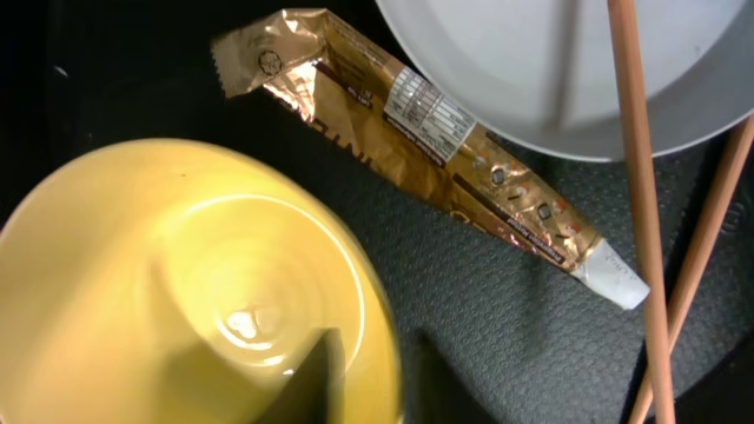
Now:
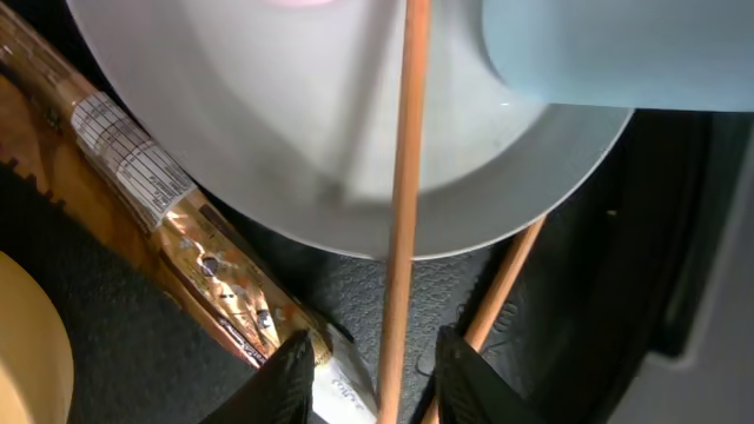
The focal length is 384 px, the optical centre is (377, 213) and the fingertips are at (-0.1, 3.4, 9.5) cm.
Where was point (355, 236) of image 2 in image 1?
[586, 143]
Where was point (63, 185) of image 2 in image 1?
[370, 146]
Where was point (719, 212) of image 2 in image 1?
out of view
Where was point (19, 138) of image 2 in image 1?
[339, 119]
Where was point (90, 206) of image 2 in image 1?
[390, 158]
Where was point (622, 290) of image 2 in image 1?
out of view
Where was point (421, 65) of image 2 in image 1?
out of view
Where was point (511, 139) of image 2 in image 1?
[711, 42]
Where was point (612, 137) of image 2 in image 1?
out of view
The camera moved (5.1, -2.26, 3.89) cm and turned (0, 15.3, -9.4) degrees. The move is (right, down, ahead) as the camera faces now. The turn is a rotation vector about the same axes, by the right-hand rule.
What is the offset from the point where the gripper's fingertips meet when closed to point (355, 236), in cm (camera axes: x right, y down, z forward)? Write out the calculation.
In image 1: (586, 143)
Lens distortion: small
With the camera's turn undone = (586, 143) rotated by (0, -15.3, 9.4) degrees = (475, 174)
Shift in x = 475 - 355 = 120 px
Pixels from centre = 475 - 377 = 98 px
Depth = (focal length * move right - pixels from centre * move ahead) / shift = (384 * 5.1 - 98 * 3.89) / 120 = (1958.4 - 381.22) / 120 = 1577.18 / 120 = 13.1 cm
Right of the camera = (x - centre x) * depth / focal length = (355 - 377) * 13.1 / 384 = -0.8 cm
Down from the camera = (y - centre y) * depth / focal length = (236 - 213) * 13.1 / 384 = 0.8 cm
Offset = (right, down, depth) - fingertips = (-0.8, 0.8, 13.1) - (-0.1, 3.4, 9.5) = (-0.7, -2.6, 3.6) cm
If I closed now, would that point be between the fingertips? no
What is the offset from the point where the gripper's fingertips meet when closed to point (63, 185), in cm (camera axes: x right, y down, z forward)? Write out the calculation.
In image 1: (370, 146)
Lens distortion: small
With the camera's turn undone = (370, 146) rotated by (0, -15.3, 9.4) degrees = (277, 135)
Shift in x = 277 - 63 = 214 px
Pixels from centre = 277 - 377 = -100 px
Depth = (focal length * move right - pixels from centre * move ahead) / shift = (384 * 5.1 - (-100) * 3.89) / 214 = (1958.4 - (-389)) / 214 = 2347.4 / 214 = 11.0 cm
Right of the camera = (x - centre x) * depth / focal length = (63 - 377) * 11.0 / 384 = -9.0 cm
Down from the camera = (y - centre y) * depth / focal length = (185 - 213) * 11.0 / 384 = -0.8 cm
Offset = (right, down, depth) - fingertips = (-9.0, -0.8, 11.0) - (-0.1, 3.4, 9.5) = (-8.9, -4.2, 1.5) cm
If I closed now, would that point be between the fingertips? no
